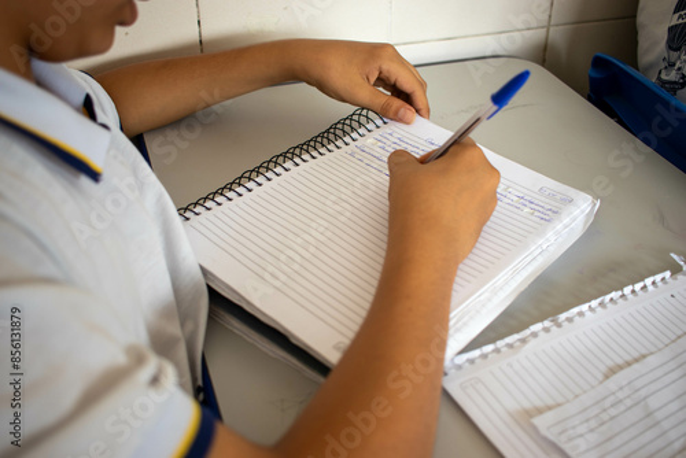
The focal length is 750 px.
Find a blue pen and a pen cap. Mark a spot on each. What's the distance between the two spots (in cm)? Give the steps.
Blue pen: pixel (483, 113), depth ≈ 54.4 cm
Pen cap: pixel (509, 91), depth ≈ 52.5 cm
Offset in the image plane ≈ 1.9 cm
Depth offset = 54.4 - 52.5 = 1.9 cm
Total distance = sqrt(offset in the image plane^2 + depth offset^2) = sqrt(1.9^2 + 1.9^2) = 2.7 cm
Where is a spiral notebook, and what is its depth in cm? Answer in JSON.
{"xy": [339, 233], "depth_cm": 57.9}
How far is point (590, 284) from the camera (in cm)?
57.0
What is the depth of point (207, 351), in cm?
52.6
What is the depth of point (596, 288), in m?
0.566
